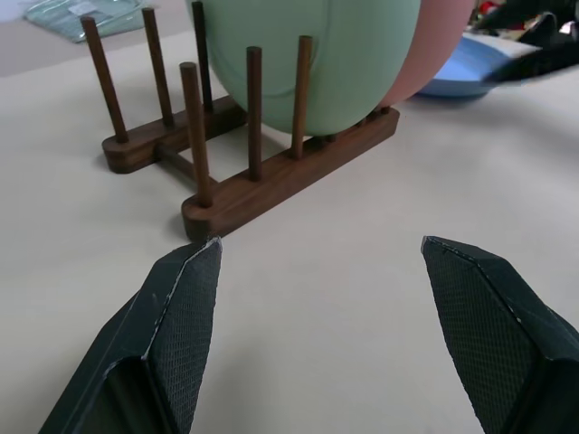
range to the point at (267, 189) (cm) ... 21.5
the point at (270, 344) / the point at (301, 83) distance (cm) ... 14.2
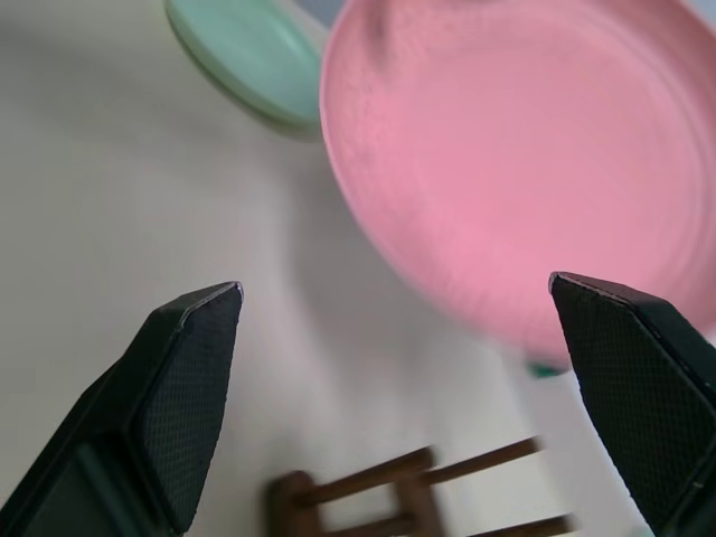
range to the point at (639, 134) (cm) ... 22.5
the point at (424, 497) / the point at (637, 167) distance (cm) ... 21.4
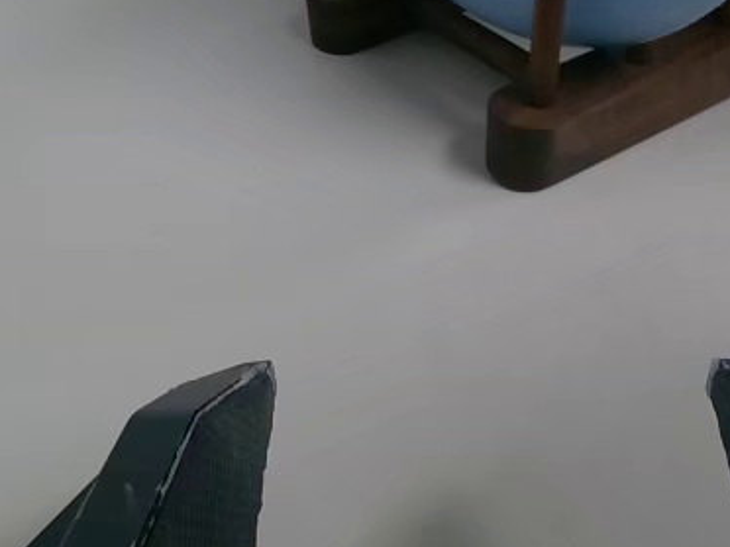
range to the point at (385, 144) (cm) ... 22.0
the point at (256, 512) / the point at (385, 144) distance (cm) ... 14.3
